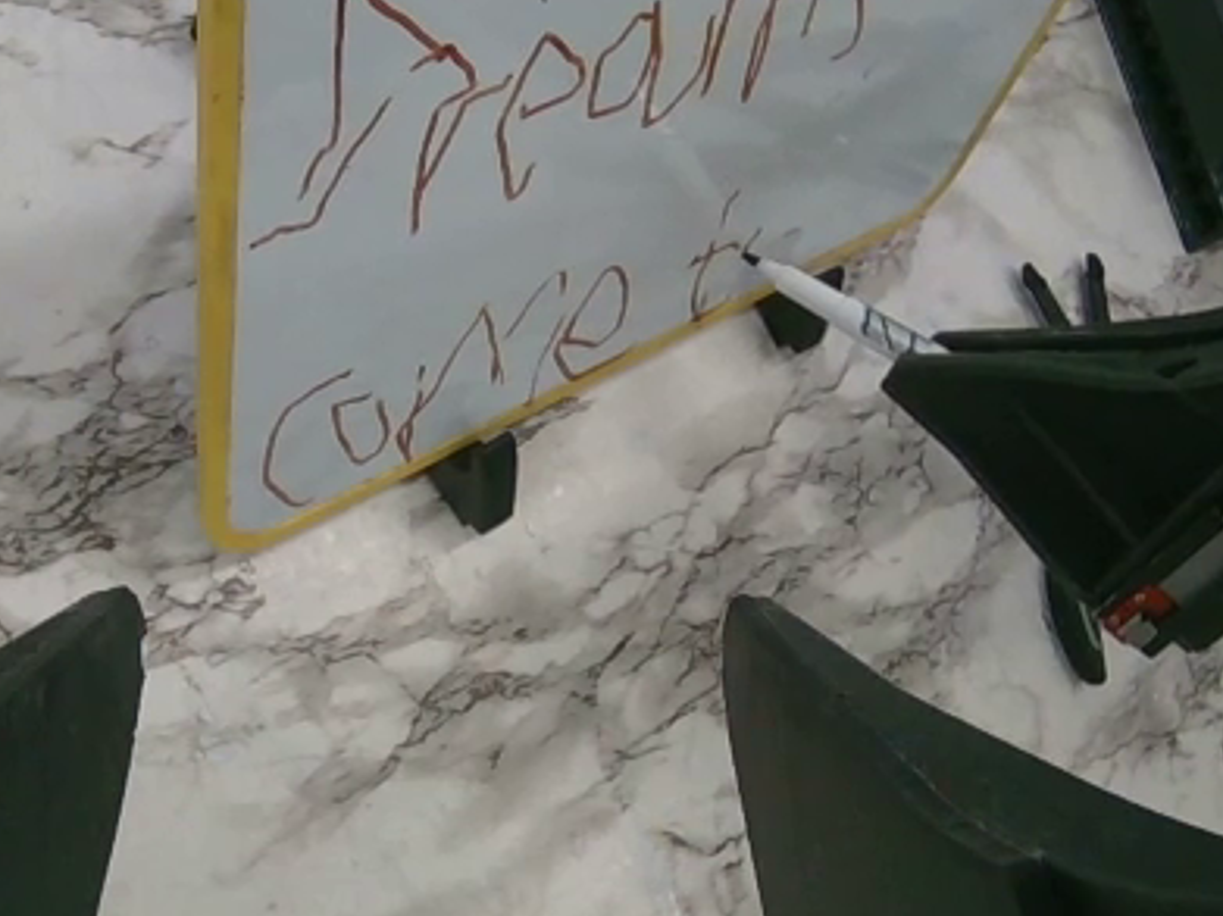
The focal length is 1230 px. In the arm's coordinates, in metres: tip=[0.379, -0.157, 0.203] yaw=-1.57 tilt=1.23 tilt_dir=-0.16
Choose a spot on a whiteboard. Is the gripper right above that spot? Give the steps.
Whiteboard: at (595, 1)
Going straight down, the gripper lands at: (161, 752)
Offset right in the picture ≈ 0.044 m
Offset up in the picture ≈ 0.130 m
Picture right, in the arm's axes = (cos(yaw), sin(yaw)) = (cos(-1.57), sin(-1.57)) = (0.001, -1.000)
Picture up, in the arm's axes = (-sin(yaw), cos(yaw)) = (1.000, 0.001)
Move = offset right × picture right + offset up × picture up = 0.044 × (0.001, -1.000) + 0.130 × (1.000, 0.001) = (0.130, -0.044) m
New position = tip + move = (0.379, -0.157) + (0.130, -0.044) = (0.509, -0.201) m
Length of the move = √(0.130² + (-0.044)²) = 0.137 m
Lined up (within 0.02 m)? 0.137 ≥ 0.02, so no
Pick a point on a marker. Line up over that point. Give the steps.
Marker: at (846, 314)
Going straight down, the gripper lands at: (161, 752)
Offset right in the picture ≈ 0.168 m
Offset up in the picture ≈ 0.123 m
Picture right, in the arm's axes = (cos(yaw), sin(yaw)) = (cos(-1.57), sin(-1.57)) = (0.001, -1.000)
Picture up, in the arm's axes = (-sin(yaw), cos(yaw)) = (1.000, 0.001)
Move = offset right × picture right + offset up × picture up = 0.168 × (0.001, -1.000) + 0.123 × (1.000, 0.001) = (0.123, -0.168) m
New position = tip + move = (0.379, -0.157) + (0.123, -0.168) = (0.502, -0.325) m
Length of the move = √(0.123² + (-0.168)²) = 0.208 m
Lined up before moving (within 0.02 m)? 0.208 ≥ 0.02, so no
